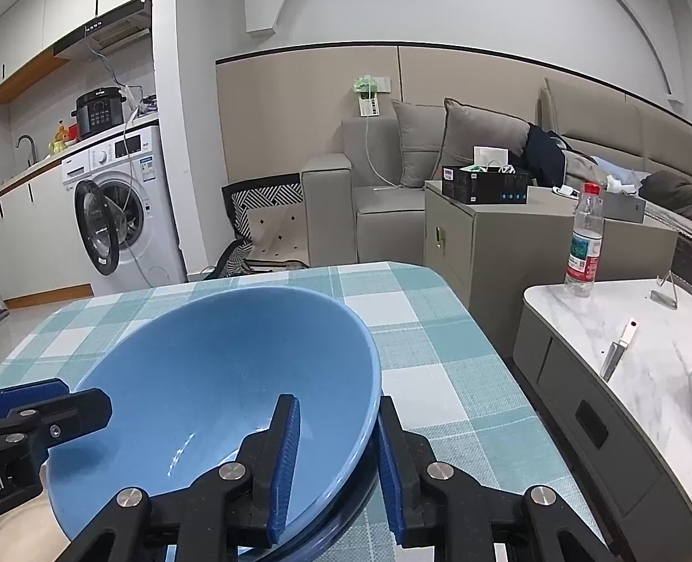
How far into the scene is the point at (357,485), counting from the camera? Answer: 0.10 meters
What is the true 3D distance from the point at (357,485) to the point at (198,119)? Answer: 1.78 meters
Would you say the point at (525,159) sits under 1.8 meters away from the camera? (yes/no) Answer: yes
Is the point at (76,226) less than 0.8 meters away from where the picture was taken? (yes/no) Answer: no
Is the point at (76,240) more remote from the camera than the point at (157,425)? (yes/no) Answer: yes
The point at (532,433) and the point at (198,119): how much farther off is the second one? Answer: 1.25 meters
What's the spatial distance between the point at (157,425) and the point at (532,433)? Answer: 0.26 meters
